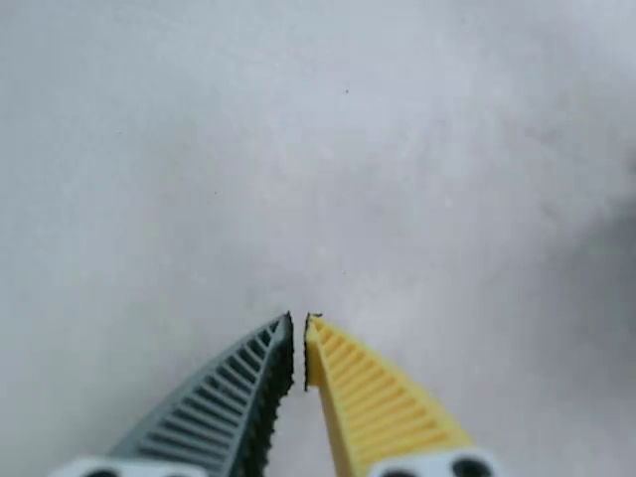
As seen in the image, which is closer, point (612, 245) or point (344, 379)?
point (344, 379)

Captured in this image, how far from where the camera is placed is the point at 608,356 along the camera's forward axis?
0.153 m

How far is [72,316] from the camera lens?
17.8cm

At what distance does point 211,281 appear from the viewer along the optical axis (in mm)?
177

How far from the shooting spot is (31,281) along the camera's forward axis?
0.609 feet

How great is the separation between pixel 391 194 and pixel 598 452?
0.113 metres

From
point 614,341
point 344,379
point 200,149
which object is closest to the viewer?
point 344,379

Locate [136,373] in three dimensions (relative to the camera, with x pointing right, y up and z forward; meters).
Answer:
(-0.067, -0.050, 0.167)

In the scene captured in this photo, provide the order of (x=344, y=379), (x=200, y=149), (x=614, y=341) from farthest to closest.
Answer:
1. (x=200, y=149)
2. (x=614, y=341)
3. (x=344, y=379)

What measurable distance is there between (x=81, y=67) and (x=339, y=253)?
0.160 m

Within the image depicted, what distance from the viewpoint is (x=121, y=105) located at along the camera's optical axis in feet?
0.688

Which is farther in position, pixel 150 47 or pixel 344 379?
pixel 150 47

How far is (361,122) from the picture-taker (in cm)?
19.7

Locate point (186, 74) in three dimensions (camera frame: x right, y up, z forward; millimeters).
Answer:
(-62, 78, 211)

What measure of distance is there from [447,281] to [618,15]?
0.514 ft

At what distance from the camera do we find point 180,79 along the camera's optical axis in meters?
0.211

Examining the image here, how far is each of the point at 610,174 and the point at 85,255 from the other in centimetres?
21.3

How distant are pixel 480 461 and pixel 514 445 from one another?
0.085 metres

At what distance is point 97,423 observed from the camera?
16.2cm

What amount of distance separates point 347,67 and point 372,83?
1.5cm

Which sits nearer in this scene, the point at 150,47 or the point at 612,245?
the point at 612,245

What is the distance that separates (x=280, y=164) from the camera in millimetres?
192

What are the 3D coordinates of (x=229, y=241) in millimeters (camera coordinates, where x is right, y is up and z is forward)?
(-36, -1, 182)
